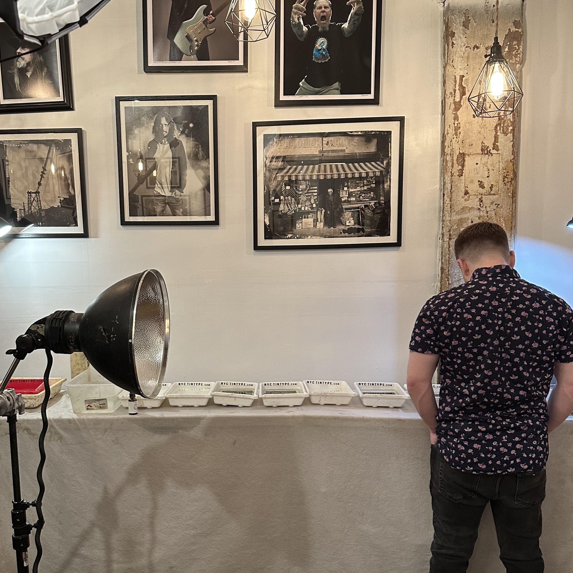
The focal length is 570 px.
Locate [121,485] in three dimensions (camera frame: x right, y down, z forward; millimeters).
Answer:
(-683, 825, 2282)

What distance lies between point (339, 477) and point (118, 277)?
4.99 ft

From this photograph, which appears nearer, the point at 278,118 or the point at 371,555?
the point at 371,555

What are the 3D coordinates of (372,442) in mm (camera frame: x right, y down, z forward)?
(346, 637, 2331)

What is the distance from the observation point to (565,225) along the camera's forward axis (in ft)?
10.1

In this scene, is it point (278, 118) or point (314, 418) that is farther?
point (278, 118)

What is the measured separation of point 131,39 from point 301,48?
0.85m

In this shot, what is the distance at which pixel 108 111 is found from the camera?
295 centimetres

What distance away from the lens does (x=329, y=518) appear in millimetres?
2332

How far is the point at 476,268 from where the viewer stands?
6.95ft

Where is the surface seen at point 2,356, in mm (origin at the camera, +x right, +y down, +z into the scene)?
(-1548, 381, 3001)

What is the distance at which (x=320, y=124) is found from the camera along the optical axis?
2.97 metres

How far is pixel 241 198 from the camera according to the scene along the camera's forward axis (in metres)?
3.00

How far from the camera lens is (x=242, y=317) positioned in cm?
305

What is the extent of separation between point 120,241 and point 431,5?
1.94 m

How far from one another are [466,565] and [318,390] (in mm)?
864

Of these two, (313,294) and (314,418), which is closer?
(314,418)

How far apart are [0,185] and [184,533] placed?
2009mm

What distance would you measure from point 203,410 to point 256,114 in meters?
1.52

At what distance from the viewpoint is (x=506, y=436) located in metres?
2.02

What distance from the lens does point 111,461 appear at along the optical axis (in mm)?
2276
